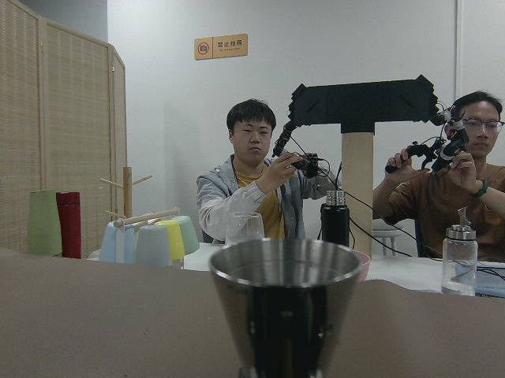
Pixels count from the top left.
Question: What's the end-to-end length of the small sign at (x=223, y=46)?
Answer: 1.3 ft

Question: Can I get the width of the small sign at (x=223, y=46)?
Answer: 0.5 ft

Question: The small sign at (x=223, y=46) is how far from the camera?
Answer: 8.5 ft

